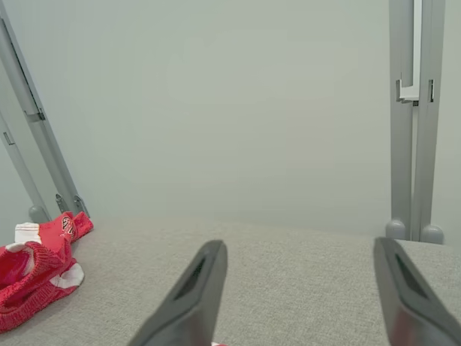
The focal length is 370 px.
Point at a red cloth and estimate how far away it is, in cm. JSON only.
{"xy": [27, 274], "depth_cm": 38.8}
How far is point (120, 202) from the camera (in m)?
1.110
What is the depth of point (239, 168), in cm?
85.7
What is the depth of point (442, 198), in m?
0.679
